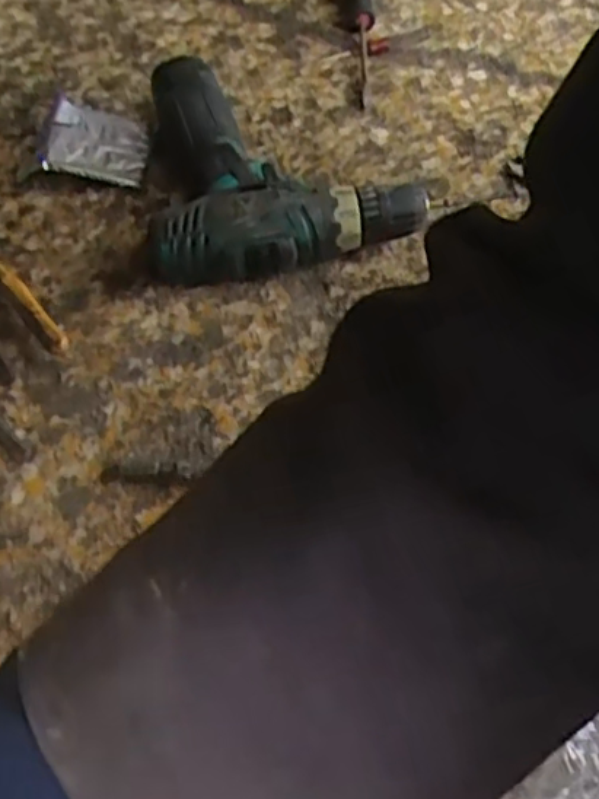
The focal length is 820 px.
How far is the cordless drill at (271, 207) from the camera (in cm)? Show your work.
Edges: (149, 222), (428, 220)
Real size ≈ 20.5 cm
Size in pixels = √((428 − 149)² + (222 − 220)²) = 279 px
Distance = focal length × real size / size in pixels = 820 × 20.5 / 279 = 60.3 cm
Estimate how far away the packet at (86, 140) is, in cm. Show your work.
Edges: (43, 129), (148, 157)
Real size ≈ 8.4 cm
Size in pixels = √((148 − 43)² + (157 − 129)²) = 109 px
Distance = focal length × real size / size in pixels = 820 × 8.4 / 109 = 63.2 cm
